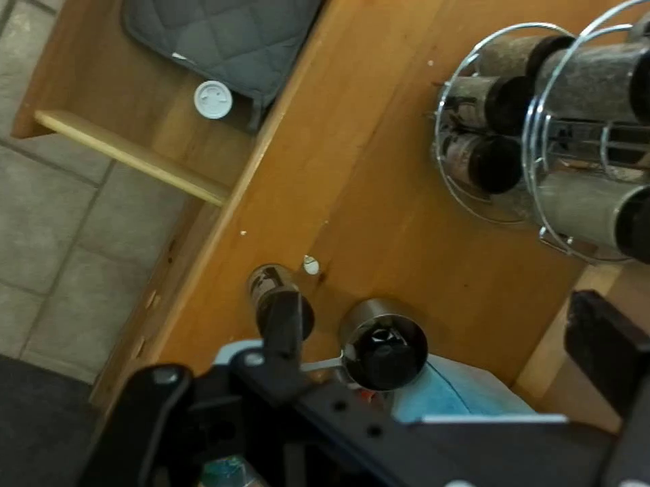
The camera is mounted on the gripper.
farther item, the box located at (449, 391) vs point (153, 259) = point (153, 259)
